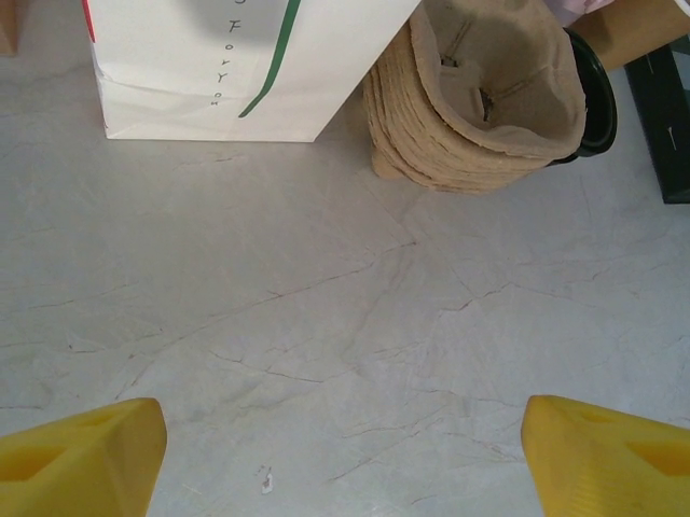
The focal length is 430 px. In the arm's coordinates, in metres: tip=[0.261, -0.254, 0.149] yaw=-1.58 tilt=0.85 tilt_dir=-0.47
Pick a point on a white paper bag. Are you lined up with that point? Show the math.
White paper bag: at (262, 70)
Spot straight below the gripper: (220, 400)
Offset right in the picture ~ -0.008 m, after correcting for the viewing angle (in raw pixels, the point is right of the landing spot)
Offset up in the picture ~ 0.129 m
Picture right, in the arm's axes = (cos(yaw), sin(yaw)) = (cos(-1.58), sin(-1.58)) = (-0.009, -1.000)
Picture up, in the arm's axes = (-sin(yaw), cos(yaw)) = (1.000, -0.009)
Move = offset right * picture right + offset up * picture up = -0.008 * (-0.009, -1.000) + 0.129 * (1.000, -0.009) = (0.129, 0.007) m
Goal = tip + move = (0.261, -0.254) + (0.129, 0.007) = (0.390, -0.247) m
Distance to move = sqrt(0.129**2 + 0.007**2) = 0.129 m
Lined up (within 0.02 m)? 0.129 >= 0.02, so no
